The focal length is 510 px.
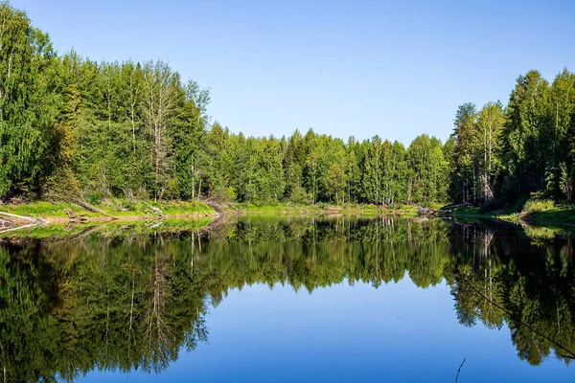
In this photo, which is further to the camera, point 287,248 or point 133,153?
point 133,153

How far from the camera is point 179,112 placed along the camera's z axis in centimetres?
7225

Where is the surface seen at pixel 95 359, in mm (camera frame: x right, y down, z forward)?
(-3868, 3386, 10180)

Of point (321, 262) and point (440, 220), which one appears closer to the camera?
point (321, 262)

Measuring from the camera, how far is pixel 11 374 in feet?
29.8

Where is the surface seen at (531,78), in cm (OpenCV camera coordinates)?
(3449, -1592, 7150)

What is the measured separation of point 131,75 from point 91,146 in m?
14.2

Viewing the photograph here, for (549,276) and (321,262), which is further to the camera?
(321,262)

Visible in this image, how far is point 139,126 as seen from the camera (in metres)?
69.5

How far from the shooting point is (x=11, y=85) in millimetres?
41719

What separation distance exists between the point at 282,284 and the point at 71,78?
182 feet

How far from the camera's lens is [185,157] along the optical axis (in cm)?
7200

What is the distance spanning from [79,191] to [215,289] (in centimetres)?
4145

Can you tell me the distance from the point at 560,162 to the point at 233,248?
41.0 m

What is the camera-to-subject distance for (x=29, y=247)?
88.6ft

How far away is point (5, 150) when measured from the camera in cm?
4069

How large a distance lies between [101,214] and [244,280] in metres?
40.2

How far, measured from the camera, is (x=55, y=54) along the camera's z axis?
198 ft

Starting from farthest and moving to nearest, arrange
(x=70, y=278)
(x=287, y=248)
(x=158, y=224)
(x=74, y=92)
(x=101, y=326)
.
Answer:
(x=74, y=92) > (x=158, y=224) > (x=287, y=248) > (x=70, y=278) > (x=101, y=326)

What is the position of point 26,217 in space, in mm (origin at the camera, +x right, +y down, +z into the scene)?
(-23015, 2323, 44562)

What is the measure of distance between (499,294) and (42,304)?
13.9 metres

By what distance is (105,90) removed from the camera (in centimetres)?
6881

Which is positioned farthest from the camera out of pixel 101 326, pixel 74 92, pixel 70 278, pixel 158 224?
pixel 74 92
